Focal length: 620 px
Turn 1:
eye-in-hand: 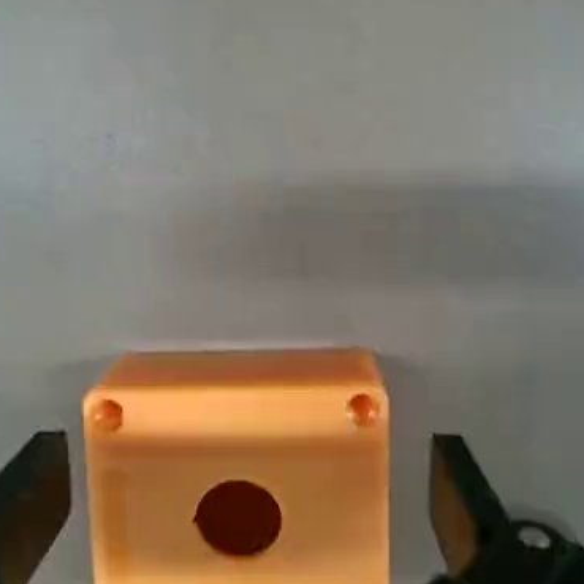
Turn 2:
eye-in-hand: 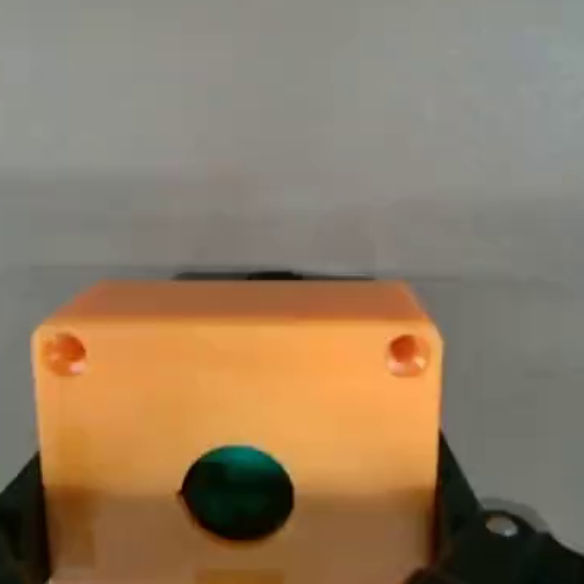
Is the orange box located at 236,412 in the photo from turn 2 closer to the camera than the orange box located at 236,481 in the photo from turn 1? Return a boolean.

true

